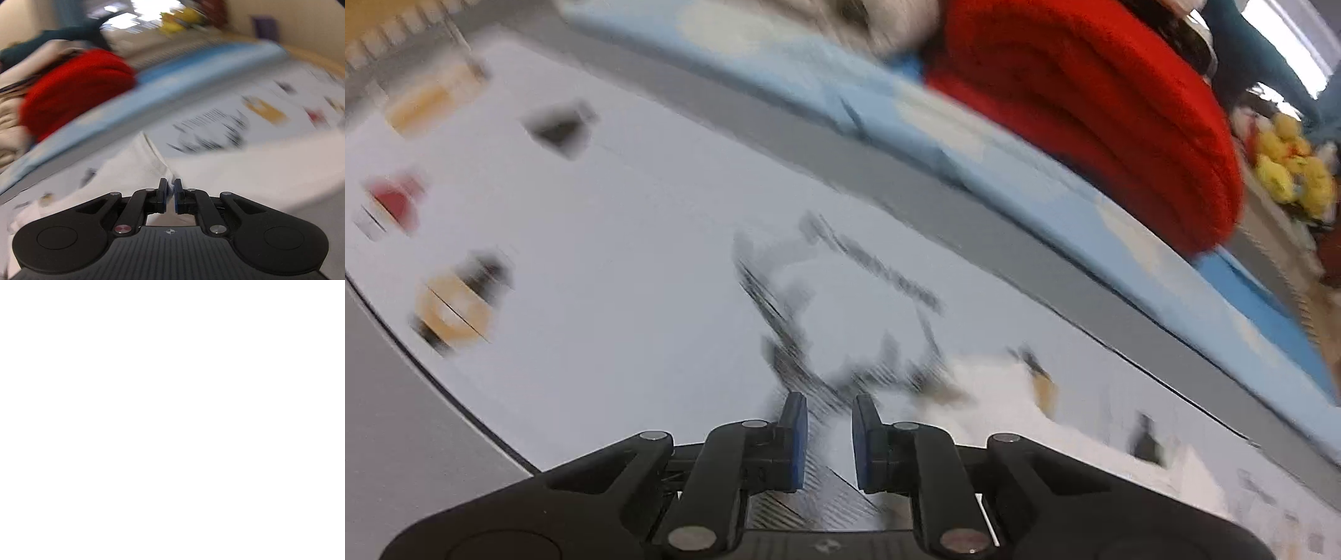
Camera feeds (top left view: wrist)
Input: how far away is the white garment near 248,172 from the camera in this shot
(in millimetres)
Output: 241 mm.
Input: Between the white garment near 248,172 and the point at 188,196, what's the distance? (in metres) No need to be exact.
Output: 0.18 m.
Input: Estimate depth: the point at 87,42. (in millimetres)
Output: 609 mm.
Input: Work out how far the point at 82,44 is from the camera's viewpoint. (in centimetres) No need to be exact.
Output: 59 cm.
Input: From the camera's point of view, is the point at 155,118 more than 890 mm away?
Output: Nope.
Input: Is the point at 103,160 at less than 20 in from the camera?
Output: Yep.
